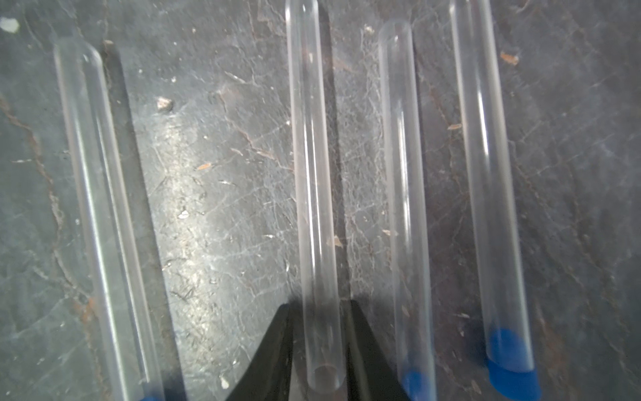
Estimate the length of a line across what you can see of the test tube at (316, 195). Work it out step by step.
Physical size ≈ 1.5 cm
Edges: (296, 197), (331, 194)
Size in pixels = sqrt((331 - 296)^2 + (197 - 194)^2) = 35 px
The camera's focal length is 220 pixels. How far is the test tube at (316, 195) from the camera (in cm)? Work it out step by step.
Depth = focal length * physical size / size in pixels = 220 * 1.5 / 35 = 9.4 cm
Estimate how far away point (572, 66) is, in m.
0.104
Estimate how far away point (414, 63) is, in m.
0.101
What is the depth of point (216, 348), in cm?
9.9
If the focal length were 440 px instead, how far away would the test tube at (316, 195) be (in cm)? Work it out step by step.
Depth = focal length * physical size / size in pixels = 440 * 1.5 / 35 = 18.9 cm
